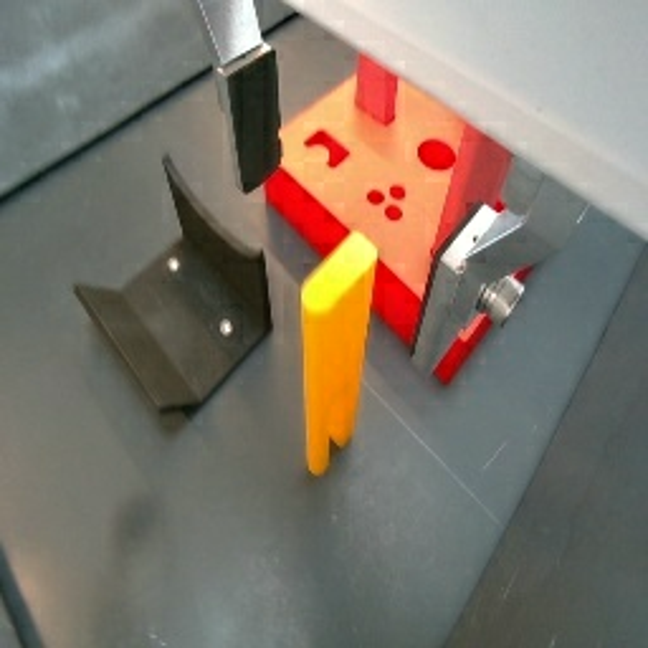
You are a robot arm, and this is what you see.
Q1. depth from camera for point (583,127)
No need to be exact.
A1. 0.06 meters

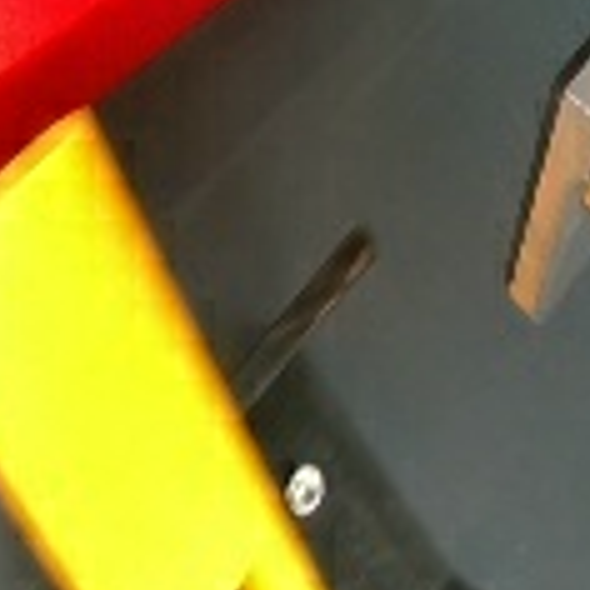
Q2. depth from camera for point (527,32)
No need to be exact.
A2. 0.29 meters

